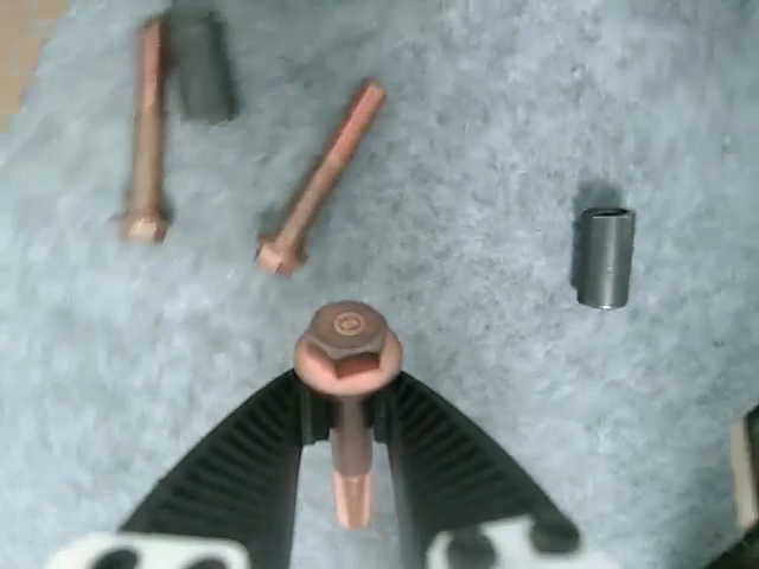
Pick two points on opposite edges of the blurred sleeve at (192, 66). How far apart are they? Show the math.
True size ≈ 1.8 cm
Opposite edges: (172, 70), (229, 60)
Size in pixels = √((229 - 172)² + (70 - 60)²) = 58 px
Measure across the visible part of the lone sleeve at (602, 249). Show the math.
True size ≈ 3.6 cm
Opposite edges: (598, 308), (606, 208)
Size in pixels = √((606 - 598)² + (308 - 208)²) = 100 px
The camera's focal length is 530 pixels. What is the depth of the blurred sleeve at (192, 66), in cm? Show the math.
Depth = focal length × true size / size in pixels = 530 × 1.8 / 58 = 16.4 cm
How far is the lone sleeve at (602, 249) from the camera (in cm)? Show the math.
Depth = focal length × true size / size in pixels = 530 × 3.6 / 100 = 19.1 cm
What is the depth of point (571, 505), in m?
0.235
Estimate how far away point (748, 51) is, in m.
0.180
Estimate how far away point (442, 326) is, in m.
0.213
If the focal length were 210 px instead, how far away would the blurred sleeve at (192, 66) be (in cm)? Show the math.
Depth = focal length × true size / size in pixels = 210 × 1.8 / 58 = 6.5 cm
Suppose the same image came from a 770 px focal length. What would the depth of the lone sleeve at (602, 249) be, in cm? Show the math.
Depth = focal length × true size / size in pixels = 770 × 3.6 / 100 = 27.7 cm
